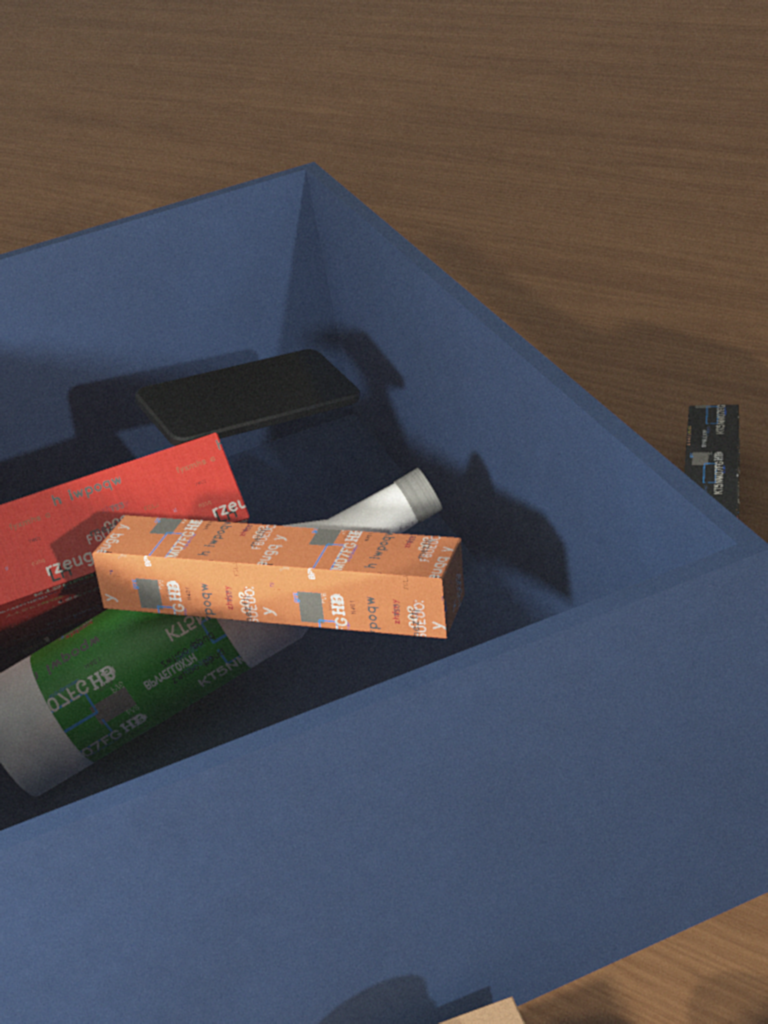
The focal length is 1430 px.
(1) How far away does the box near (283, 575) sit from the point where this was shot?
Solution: roughly 0.783 m
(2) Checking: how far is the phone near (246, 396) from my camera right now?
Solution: roughly 0.966 m
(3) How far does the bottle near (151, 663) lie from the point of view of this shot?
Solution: roughly 0.839 m
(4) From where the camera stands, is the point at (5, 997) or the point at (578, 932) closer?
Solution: the point at (5, 997)
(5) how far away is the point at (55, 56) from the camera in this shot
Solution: roughly 2.316 m
